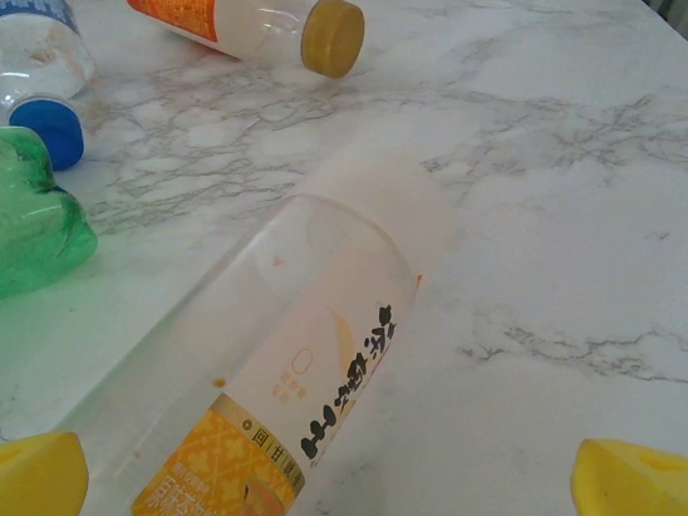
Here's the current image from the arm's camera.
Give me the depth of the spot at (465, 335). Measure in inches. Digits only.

7.2

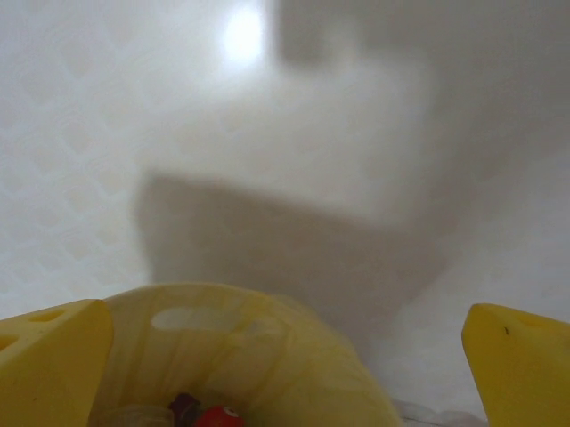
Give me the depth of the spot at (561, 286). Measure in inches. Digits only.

14.9

